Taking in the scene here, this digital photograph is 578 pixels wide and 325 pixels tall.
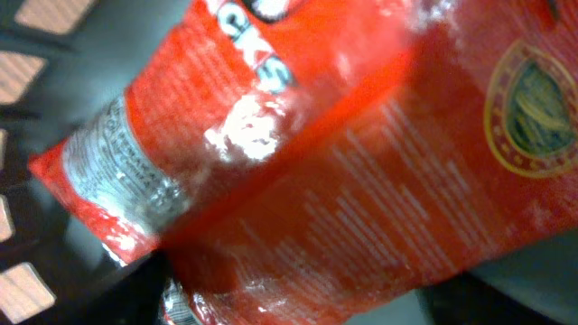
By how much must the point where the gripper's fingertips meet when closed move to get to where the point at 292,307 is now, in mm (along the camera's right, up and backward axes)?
(1, -6, 14)

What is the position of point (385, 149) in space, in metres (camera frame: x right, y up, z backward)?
(0.021, 0.003, -0.065)

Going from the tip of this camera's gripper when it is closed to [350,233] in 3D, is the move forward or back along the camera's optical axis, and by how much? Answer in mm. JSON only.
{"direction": "back", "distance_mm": 24}

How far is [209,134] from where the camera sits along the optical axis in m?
0.07

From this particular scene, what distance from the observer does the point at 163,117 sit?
0.07 meters

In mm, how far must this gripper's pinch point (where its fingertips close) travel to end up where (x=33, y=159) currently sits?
98

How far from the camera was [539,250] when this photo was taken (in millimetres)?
84

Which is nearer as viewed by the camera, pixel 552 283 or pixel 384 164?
pixel 384 164

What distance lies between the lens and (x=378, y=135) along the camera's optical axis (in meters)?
0.06

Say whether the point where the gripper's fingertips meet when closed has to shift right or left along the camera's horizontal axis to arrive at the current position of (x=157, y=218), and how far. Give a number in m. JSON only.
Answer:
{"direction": "left", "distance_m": 0.034}

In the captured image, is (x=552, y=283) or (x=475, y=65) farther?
(x=552, y=283)

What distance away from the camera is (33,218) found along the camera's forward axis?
0.361 feet

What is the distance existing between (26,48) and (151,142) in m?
0.05

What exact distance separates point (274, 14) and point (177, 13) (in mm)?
41

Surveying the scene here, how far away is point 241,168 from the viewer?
0.07 metres

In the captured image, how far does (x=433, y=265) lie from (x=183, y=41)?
8.0 cm

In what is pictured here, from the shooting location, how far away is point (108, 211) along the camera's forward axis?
3.25 inches

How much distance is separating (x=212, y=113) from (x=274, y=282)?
4.7 cm

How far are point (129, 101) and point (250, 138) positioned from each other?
32mm

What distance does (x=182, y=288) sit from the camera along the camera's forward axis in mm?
87

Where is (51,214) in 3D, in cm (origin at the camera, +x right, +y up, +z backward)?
(-9.4, -2.0, -11.3)

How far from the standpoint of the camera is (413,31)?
5.9 centimetres

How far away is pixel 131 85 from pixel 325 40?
49mm

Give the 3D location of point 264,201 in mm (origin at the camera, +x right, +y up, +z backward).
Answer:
(-7, -10, -72)
